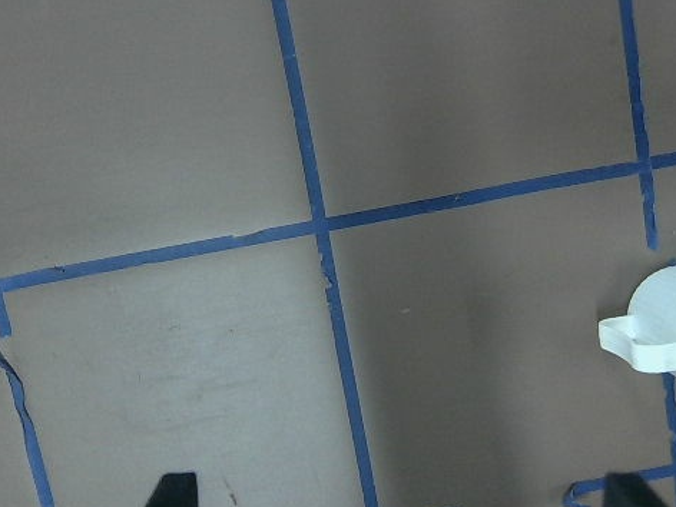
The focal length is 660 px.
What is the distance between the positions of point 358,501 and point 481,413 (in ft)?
0.39

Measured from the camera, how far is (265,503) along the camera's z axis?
514 mm

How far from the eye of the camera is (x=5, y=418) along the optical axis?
19.67 inches

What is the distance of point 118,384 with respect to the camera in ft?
1.63

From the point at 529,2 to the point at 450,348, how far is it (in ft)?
0.85

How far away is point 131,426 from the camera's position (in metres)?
0.50

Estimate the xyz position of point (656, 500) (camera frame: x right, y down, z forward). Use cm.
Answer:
(6.2, 4.8, 12.9)

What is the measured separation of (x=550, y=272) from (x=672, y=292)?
8.3 cm

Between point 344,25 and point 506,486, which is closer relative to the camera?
point 344,25

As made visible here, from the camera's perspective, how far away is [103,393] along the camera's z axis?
0.50 metres

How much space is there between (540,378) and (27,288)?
388mm

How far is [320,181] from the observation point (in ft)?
1.58

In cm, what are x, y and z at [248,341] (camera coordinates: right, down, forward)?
(-6.7, 6.6, 49.6)

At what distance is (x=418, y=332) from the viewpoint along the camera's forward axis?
498 mm

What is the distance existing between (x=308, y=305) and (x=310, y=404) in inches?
3.01

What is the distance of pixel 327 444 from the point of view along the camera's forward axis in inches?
20.03

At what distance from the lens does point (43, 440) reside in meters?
0.50

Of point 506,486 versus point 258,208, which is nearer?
point 258,208

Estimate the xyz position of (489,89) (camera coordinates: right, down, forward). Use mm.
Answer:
(109, -118, 475)

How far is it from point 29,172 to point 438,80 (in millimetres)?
300
